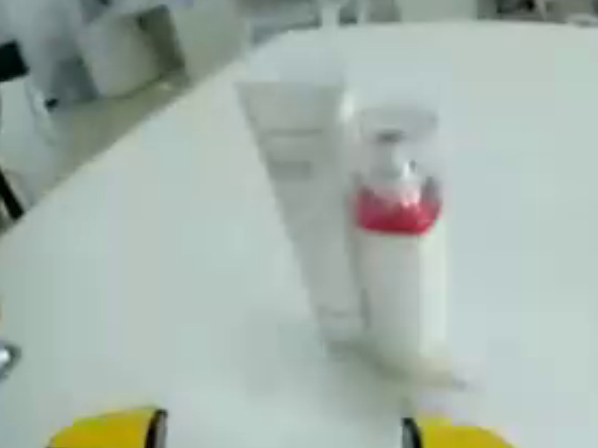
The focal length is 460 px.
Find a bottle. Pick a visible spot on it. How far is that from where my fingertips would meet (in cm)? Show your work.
Where the fingertips would meet: pixel (310, 393), depth ≈ 12.8 cm
Bottle: pixel (401, 227), depth ≈ 20.5 cm
Ahead = object depth - fingertip depth = 20.5 - 12.8 = 7.7 cm
Right of the fingertips ≈ 4.8 cm
Down from the fingertips ≈ -4.6 cm
Total distance = √(ahead² + right² + down²) = √(7.7² + 4.8² + (-4.6)²) = 10.2 cm
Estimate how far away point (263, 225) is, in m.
0.439
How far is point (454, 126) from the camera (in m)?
0.511
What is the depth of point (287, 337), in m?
0.319
